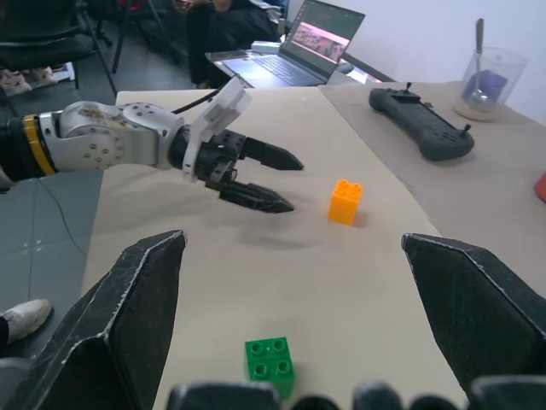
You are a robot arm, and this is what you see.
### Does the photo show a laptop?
yes

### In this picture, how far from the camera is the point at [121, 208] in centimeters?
around 38.4cm

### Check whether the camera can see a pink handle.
no

